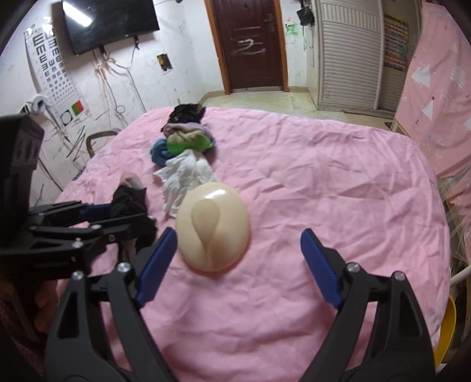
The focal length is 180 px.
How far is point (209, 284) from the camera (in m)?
0.119
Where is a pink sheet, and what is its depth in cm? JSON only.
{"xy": [257, 321], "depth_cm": 9.4}
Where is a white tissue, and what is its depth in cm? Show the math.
Pixel: (188, 170)
Edge pixels: (163, 195), (206, 160)
Span in pixels = sqrt((206 - 163)^2 + (195 - 160)^2) = 55 px
Real span ≈ 5.8 cm
Distance from the camera = focal length * real span / span in pixels = 180 * 5.8 / 55 = 19.0 cm
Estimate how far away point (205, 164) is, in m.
0.186
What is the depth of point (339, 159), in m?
0.179
